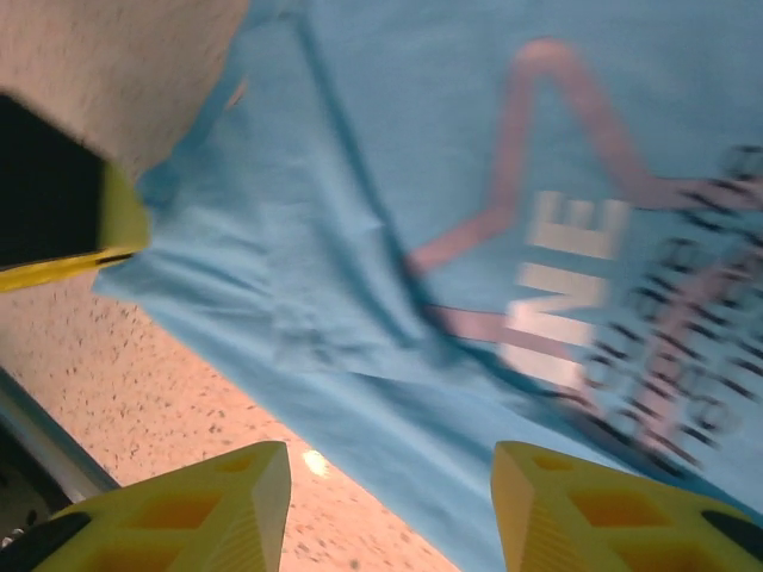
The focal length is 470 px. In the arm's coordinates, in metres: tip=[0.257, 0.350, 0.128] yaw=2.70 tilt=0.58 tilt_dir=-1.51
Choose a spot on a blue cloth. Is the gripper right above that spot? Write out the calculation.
Blue cloth: at (461, 229)
Where the gripper would land: (470, 379)
Offset right in the picture ~ -0.003 m
Offset up in the picture ~ 0.066 m
Picture right, in the arm's axes = (cos(yaw), sin(yaw)) = (cos(2.70), sin(2.70)) = (-0.904, 0.427)
Picture up, in the arm's axes = (-sin(yaw), cos(yaw)) = (-0.427, -0.904)
Move = offset right * picture right + offset up * picture up = -0.003 * (-0.904, 0.427) + 0.066 * (-0.427, -0.904) = (-0.025, -0.061) m
Goal = tip + move = (0.257, 0.350) + (-0.025, -0.061) = (0.232, 0.289) m
Distance to move = sqrt((-0.025)**2 + (-0.061)**2) = 0.066 m
Lined up (within 0.02 m)? 0.066 >= 0.02, so no
